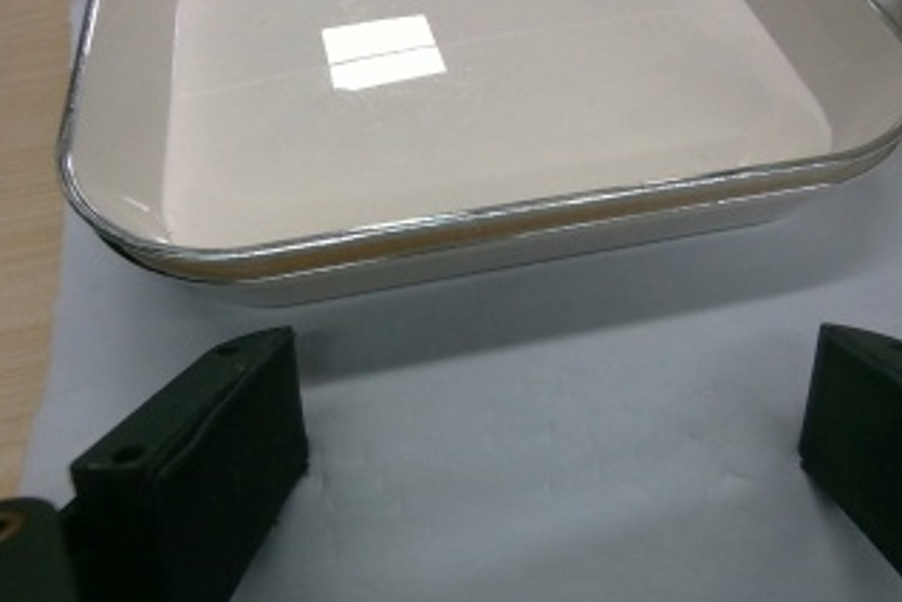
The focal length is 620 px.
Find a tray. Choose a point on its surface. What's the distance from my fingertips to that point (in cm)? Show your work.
Where the fingertips would meet: at (558, 354), depth: about 11.4 cm
Tray: at (340, 137), depth: about 13.2 cm
Ahead = object depth - fingertip depth = 13.2 - 11.4 = 1.8 cm
Right of the fingertips: about -4.5 cm
Down from the fingertips: about -4.6 cm
Straight-line distance = sqrt(ahead^2 + right^2 + down^2) = sqrt(1.8^2 + (-4.5)^2 + (-4.6)^2) = 6.7 cm
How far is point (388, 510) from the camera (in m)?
0.10
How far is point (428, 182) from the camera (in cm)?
12.7
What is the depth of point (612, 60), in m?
0.15
